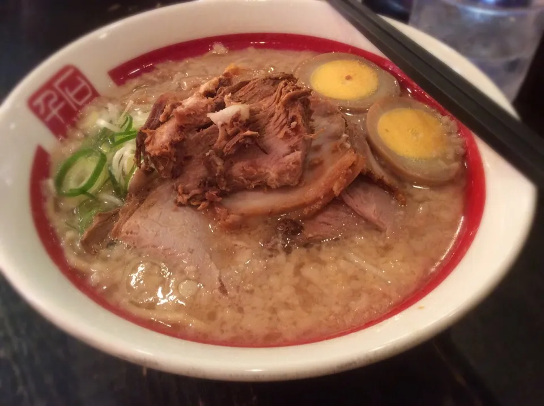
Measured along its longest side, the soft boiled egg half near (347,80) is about 51 millimetres.
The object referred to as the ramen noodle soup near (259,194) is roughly 164 millimetres long.
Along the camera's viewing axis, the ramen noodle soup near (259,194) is 250 millimetres out.
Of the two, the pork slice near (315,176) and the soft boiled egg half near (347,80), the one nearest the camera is the pork slice.
